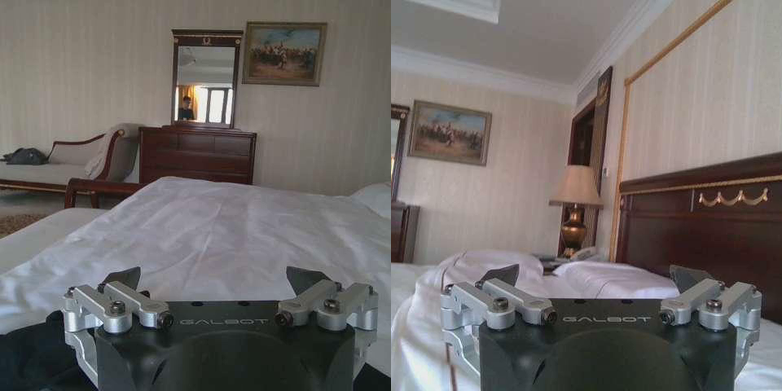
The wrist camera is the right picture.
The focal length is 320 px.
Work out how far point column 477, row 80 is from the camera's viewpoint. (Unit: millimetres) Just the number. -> 3465
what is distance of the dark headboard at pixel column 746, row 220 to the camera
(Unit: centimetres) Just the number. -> 110.5
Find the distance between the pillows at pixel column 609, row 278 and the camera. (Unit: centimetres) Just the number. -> 136.1
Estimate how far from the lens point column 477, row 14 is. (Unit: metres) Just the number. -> 2.575
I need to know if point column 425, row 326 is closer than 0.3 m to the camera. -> no
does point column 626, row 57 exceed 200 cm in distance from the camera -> yes
